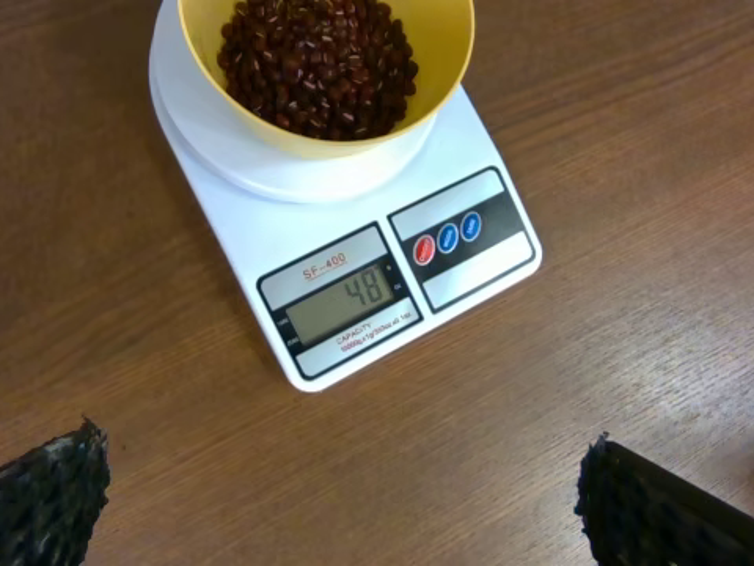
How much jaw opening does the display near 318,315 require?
1.9 cm
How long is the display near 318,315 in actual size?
5.1 cm
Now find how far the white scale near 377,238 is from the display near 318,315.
4.9 cm
